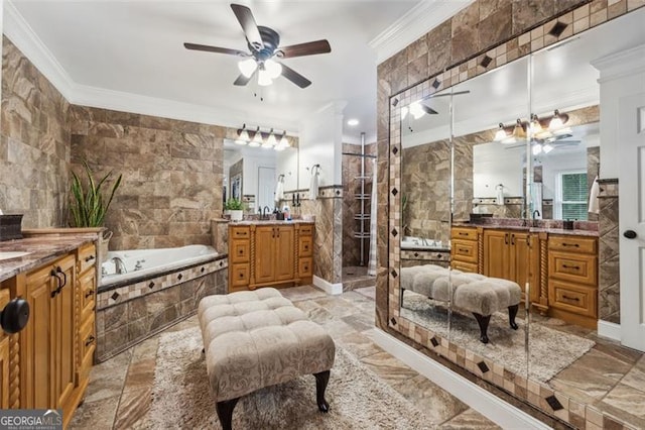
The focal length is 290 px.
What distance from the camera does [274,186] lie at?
498cm

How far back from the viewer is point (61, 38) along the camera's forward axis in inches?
98.1

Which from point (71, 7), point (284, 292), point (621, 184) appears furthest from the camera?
point (284, 292)

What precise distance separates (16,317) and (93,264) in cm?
147

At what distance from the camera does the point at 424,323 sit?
2.12 metres

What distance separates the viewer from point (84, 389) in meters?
1.79

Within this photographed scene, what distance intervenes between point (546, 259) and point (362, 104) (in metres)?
3.02

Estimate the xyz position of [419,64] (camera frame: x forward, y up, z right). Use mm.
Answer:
(2172, 1141, 737)

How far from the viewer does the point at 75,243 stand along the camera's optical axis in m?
1.54

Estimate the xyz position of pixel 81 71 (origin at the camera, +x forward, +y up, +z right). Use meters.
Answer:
(3.08, 1.54, -2.59)

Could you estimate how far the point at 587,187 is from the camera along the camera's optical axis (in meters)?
1.47

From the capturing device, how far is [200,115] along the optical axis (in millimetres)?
4219

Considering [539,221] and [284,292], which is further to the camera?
[284,292]

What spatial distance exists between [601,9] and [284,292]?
386 centimetres

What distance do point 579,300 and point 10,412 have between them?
8.25ft

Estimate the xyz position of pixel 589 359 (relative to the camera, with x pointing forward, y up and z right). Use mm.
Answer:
(1431, -722, 1330)

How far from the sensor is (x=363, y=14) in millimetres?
2160

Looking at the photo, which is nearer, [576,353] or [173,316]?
[576,353]

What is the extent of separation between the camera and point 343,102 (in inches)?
153

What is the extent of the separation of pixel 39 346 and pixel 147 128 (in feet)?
11.2

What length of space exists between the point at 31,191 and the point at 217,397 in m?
2.66

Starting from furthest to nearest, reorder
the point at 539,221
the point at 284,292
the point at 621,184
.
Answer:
the point at 284,292 > the point at 539,221 > the point at 621,184

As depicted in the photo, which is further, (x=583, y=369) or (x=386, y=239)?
(x=386, y=239)
